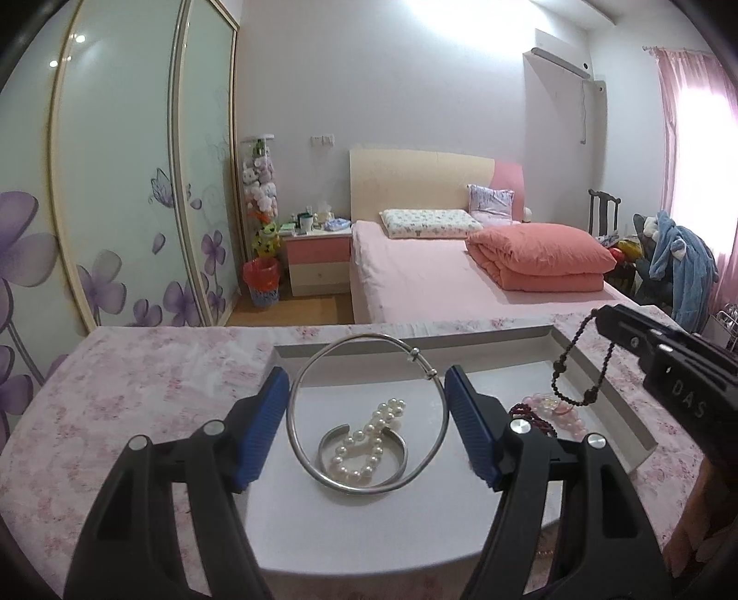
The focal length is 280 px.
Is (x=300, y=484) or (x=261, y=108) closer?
(x=300, y=484)

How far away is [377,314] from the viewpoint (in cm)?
101.6

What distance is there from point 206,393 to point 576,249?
1.441m

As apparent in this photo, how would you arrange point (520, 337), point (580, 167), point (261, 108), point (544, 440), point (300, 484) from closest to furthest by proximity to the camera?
point (544, 440) → point (300, 484) → point (520, 337) → point (261, 108) → point (580, 167)

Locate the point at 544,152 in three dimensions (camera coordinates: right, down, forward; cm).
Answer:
(162.9, -137.5, 197.3)

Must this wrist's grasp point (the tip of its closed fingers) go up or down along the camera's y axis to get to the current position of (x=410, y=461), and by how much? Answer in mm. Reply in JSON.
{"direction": "down", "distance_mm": 87}

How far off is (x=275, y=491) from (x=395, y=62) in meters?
2.437

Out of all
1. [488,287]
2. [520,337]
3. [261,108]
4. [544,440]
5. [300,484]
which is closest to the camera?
[544,440]

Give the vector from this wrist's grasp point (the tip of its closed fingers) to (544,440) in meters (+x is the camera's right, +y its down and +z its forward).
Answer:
(0.049, 0.004, -0.070)

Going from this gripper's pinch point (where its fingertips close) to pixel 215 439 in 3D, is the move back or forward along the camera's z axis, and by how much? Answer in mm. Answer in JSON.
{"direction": "back", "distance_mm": 69}

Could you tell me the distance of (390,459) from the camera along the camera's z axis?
0.629ft

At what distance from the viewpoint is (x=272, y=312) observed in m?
1.839

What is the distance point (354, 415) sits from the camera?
0.766ft

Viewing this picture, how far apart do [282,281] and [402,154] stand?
130.6 cm

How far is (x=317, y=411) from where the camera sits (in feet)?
0.774

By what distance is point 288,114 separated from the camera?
171.2cm

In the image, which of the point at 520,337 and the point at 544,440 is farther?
the point at 520,337

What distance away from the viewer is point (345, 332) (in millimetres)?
351

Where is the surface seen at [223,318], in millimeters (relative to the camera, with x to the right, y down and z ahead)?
(-947, 115, 1696)

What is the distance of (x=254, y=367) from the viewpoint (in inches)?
11.37

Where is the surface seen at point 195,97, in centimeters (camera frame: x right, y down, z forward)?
(-97.6, -115.4, 106.2)

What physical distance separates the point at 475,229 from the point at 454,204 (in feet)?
1.473

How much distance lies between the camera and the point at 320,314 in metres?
1.810

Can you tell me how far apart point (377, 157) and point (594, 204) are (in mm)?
2010

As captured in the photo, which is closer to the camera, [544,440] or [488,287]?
[544,440]

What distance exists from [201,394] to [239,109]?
2.231m

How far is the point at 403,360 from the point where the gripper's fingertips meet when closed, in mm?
158
